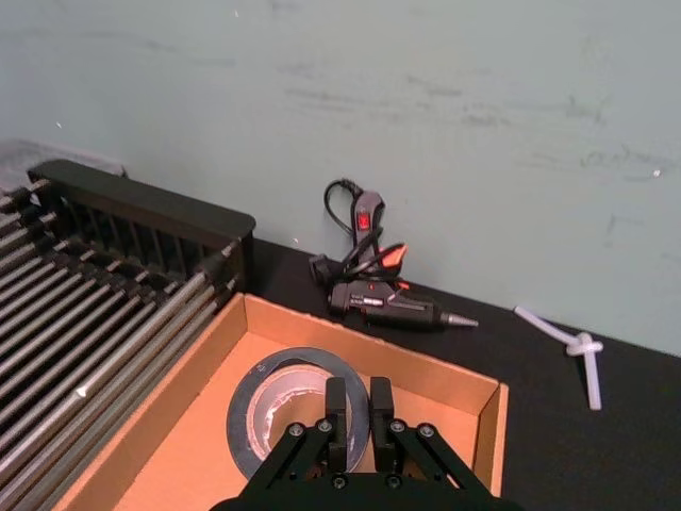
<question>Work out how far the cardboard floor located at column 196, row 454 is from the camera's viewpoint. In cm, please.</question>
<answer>About 26.1 cm.</answer>
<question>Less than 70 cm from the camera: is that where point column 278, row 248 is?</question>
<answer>Yes.</answer>
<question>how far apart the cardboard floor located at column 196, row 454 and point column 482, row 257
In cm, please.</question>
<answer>About 26.4 cm.</answer>
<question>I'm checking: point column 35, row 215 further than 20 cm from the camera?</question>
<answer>Yes.</answer>
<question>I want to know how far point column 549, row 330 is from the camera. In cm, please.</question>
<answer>About 35.6 cm.</answer>
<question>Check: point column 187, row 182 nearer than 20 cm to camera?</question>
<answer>No.</answer>
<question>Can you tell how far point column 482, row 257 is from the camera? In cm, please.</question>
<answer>About 35.8 cm.</answer>
